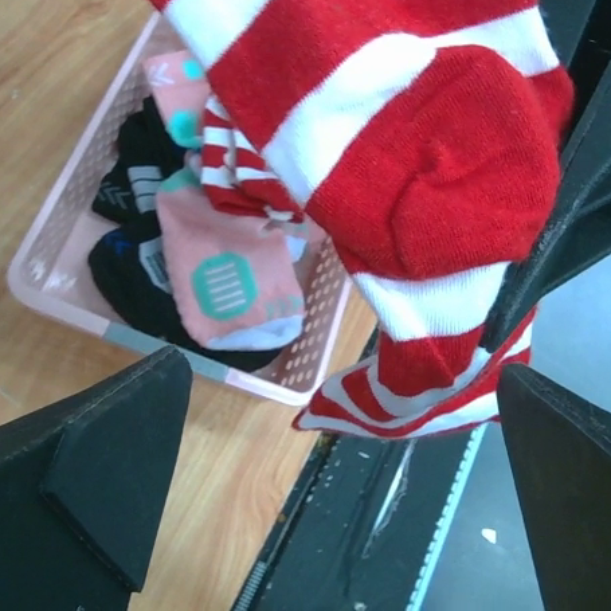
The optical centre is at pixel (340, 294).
<question>From the gripper camera's point of view, where exactly is the sock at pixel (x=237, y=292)? Please answer with x, y, z in meters using the axes x forward, y right, z up.</question>
<answer>0.435, -0.077, 0.002</answer>
